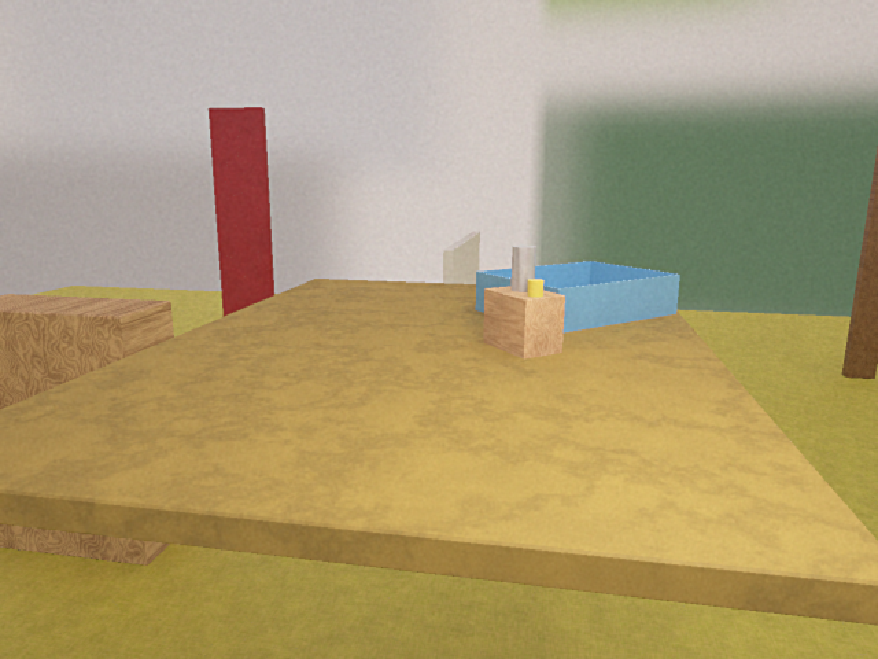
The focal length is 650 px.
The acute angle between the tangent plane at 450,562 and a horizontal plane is 90 deg.
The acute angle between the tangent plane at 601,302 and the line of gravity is 0 deg.
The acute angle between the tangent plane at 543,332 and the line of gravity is 0 deg.
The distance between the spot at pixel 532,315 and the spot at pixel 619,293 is 26.7 cm.
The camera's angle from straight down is 77 deg.
